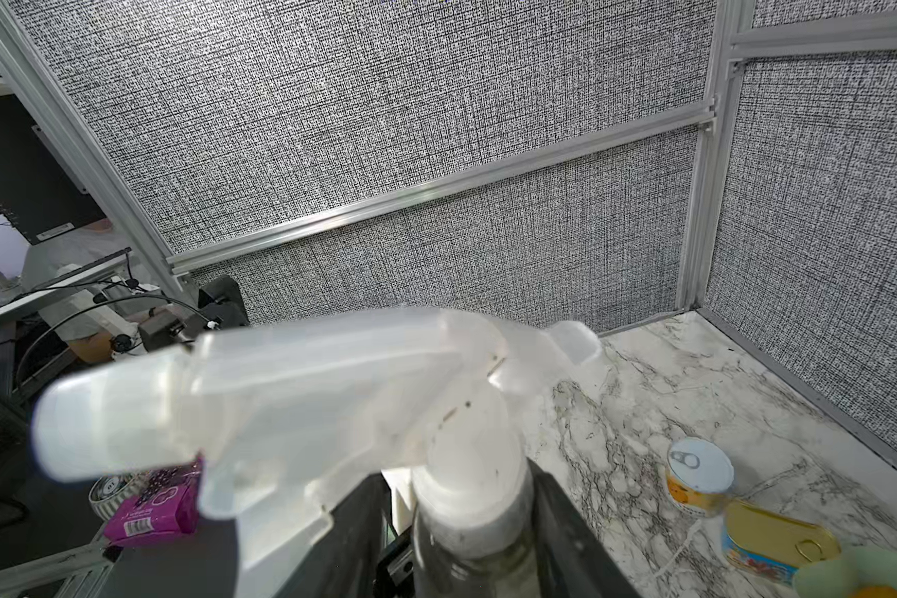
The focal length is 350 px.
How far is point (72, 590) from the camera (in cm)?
58.5
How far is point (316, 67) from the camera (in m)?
0.53
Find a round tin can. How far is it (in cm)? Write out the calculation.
Position in the image: (698, 464)
Edge pixels: (683, 509), (709, 442)
Size in the image = √((709 − 683)² + (509 − 442)²) = 72 px
True size ≈ 9.2 cm
Distance = focal length × true size ÷ size in the image = 350 × 9.2 ÷ 72 = 44.7 cm
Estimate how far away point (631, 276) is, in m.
0.78
